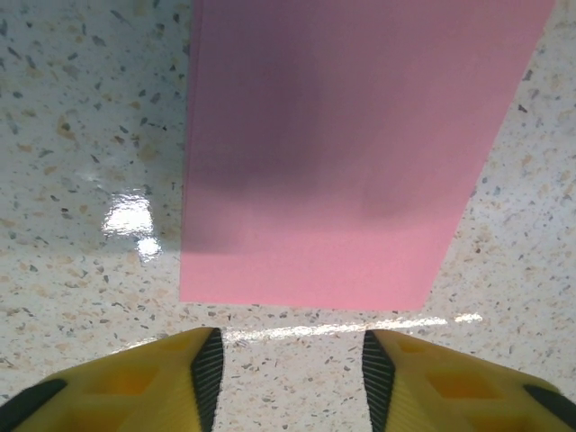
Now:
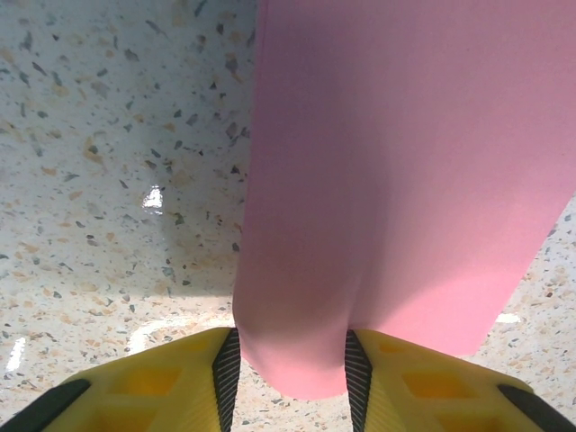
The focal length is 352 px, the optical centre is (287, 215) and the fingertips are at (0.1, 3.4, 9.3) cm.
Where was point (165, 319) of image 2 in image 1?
[137, 289]
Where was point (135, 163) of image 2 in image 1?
[105, 139]
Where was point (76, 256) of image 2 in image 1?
[52, 230]
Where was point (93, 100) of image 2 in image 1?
[65, 81]
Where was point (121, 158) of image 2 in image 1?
[92, 135]
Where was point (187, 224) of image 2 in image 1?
[155, 195]
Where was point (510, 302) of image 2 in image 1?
[446, 259]
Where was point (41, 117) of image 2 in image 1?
[17, 97]
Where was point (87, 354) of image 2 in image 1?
[64, 327]
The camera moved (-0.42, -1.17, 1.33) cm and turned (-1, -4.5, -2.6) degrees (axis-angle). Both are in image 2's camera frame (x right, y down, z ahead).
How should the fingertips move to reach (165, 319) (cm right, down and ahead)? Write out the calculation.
Same point in image 1: (137, 289)
Lens distortion: small
With the camera's turn undone = (137, 289) rotated by (1, 4.5, 2.6) degrees = (166, 274)
Disparity in y = 274 - 319 = -45 px
Pixels from centre = 274 - 215 = 59 px
Depth = (focal length * move down - pixels from centre * move ahead) / disparity = (352 * (-1.17) - 59 * 1.33) / (-45) = (-411.84 - 78.47) / (-45) = -490.31 / (-45) = 10.9 cm
Right of the camera = (x - centre x) * depth / focal length = (165 - 287) * 10.9 / 352 = -3.8 cm
Down from the camera = (y - centre y) * depth / focal length = (319 - 215) * 10.9 / 352 = 3.2 cm
From the fingertips = (right, down, depth) - fingertips = (-3.8, 3.2, 10.9) - (0.1, 3.4, 9.3) = (-3.9, -0.2, 1.6) cm
Would the fingertips close on that exact spot? maybe
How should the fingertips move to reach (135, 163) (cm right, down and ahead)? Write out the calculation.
Same point in image 1: (105, 139)
Lens distortion: small
With the camera's turn undone = (105, 139) rotated by (1, 4.5, 2.6) degrees = (142, 128)
Disparity in y = 128 - 163 = -35 px
Pixels from centre = 128 - 215 = -87 px
Depth = (focal length * move down - pixels from centre * move ahead) / disparity = (352 * (-1.17) - (-87) * 1.33) / (-35) = (-411.84 - (-115.71)) / (-35) = -296.13 / (-35) = 8.5 cm
Right of the camera = (x - centre x) * depth / focal length = (135 - 287) * 8.5 / 352 = -3.7 cm
Down from the camera = (y - centre y) * depth / focal length = (163 - 215) * 8.5 / 352 = -1.3 cm
From the fingertips = (right, down, depth) - fingertips = (-3.7, -1.3, 8.5) - (0.1, 3.4, 9.3) = (-3.8, -4.7, -0.8) cm
Would the fingertips close on that exact spot? no
